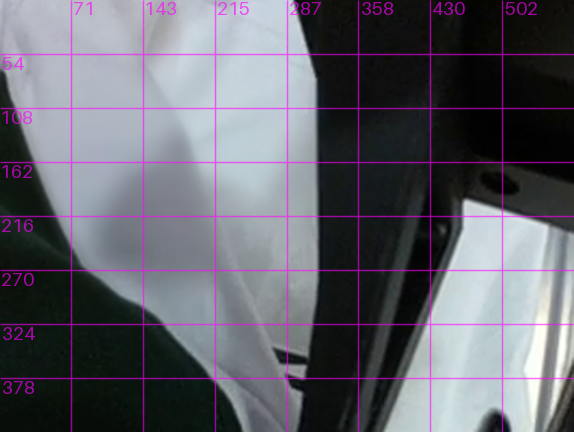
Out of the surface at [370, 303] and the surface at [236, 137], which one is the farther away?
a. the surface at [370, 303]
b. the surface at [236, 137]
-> b
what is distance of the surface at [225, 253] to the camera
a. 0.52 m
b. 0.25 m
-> b
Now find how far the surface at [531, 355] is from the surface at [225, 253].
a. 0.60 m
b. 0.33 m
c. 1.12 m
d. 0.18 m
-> d
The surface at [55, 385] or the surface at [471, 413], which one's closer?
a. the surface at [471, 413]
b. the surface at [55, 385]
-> b
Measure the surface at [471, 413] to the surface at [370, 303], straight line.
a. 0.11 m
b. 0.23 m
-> b
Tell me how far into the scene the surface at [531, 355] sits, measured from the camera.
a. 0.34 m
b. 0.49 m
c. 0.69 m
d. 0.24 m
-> a
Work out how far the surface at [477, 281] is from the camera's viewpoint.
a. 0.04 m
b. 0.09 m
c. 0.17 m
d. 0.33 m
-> d
